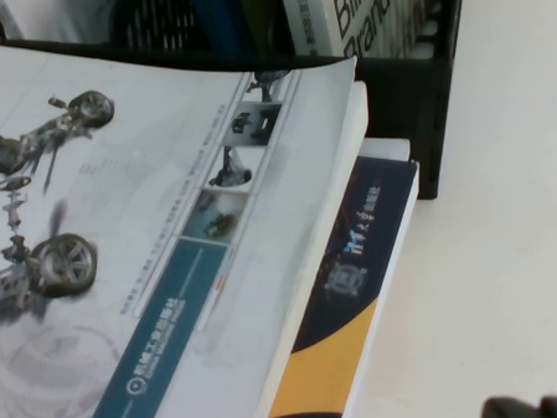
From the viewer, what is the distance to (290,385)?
0.261m

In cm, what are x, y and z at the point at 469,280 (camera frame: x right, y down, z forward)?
(9.2, 3.5, 37.0)

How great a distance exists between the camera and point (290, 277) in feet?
0.890

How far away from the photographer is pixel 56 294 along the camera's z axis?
0.279 metres

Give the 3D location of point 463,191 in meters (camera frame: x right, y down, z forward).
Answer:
(0.097, -0.009, 0.406)

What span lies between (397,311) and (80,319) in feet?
0.526

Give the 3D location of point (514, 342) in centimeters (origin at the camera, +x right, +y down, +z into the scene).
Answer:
(10.6, 6.1, 34.6)

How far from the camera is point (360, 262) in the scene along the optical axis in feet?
0.960

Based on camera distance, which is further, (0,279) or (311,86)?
(311,86)

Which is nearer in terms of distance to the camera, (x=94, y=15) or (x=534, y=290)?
(x=534, y=290)

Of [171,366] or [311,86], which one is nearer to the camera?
[171,366]

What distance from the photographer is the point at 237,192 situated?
0.301 meters

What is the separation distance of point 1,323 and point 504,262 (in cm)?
23.6

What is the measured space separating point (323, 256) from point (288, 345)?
0.044 metres

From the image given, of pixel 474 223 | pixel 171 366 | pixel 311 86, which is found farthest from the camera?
pixel 474 223

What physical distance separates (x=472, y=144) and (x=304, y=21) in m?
0.129

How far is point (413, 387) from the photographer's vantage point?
0.337m

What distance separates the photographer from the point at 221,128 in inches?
12.85

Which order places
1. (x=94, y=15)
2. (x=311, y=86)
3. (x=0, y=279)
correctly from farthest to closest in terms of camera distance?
(x=94, y=15)
(x=311, y=86)
(x=0, y=279)

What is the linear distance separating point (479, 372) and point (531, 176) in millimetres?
122

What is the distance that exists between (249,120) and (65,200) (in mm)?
85

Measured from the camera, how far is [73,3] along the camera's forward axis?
1.453 feet

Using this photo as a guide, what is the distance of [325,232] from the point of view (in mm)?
294
